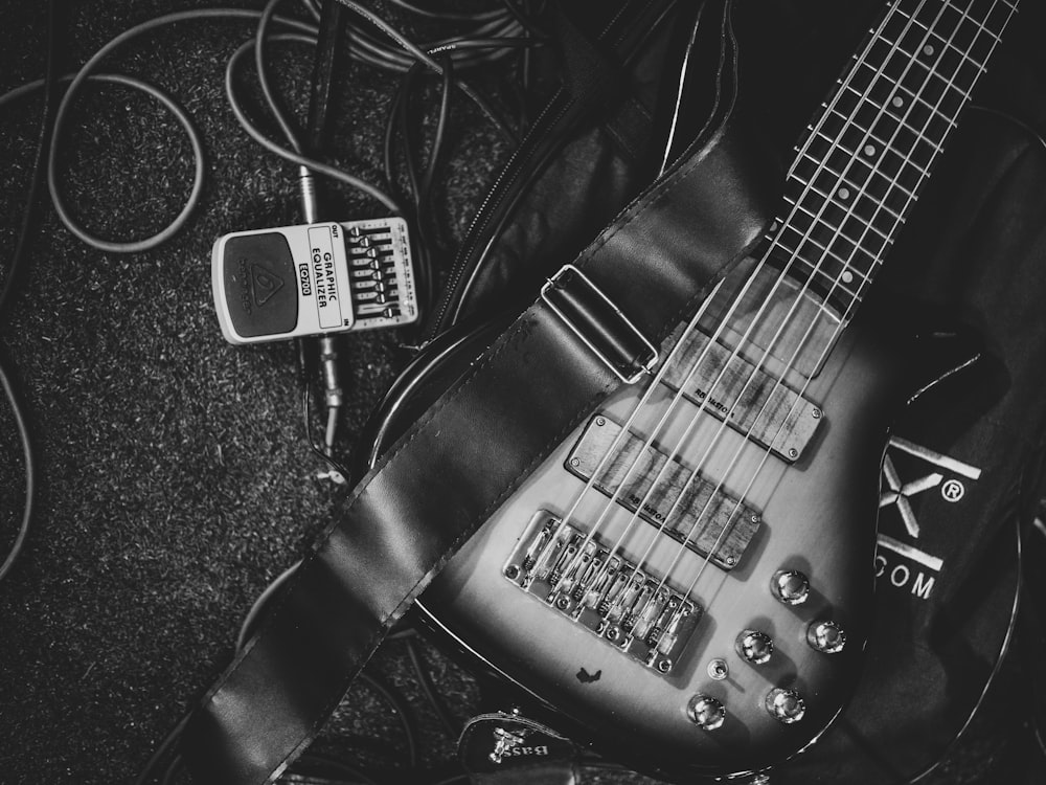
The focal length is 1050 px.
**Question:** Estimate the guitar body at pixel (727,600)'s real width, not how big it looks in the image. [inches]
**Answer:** ~11.2 inches

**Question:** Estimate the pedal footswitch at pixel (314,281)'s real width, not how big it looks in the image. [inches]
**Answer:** ~2.7 inches

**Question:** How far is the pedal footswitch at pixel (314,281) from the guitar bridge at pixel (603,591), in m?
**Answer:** ~0.262 meters

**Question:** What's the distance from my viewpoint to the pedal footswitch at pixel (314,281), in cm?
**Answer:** ~65.6 centimeters

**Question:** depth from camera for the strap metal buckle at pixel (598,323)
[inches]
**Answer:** ~22.2 inches

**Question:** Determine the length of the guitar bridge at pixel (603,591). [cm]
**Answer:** ~10.8 centimeters

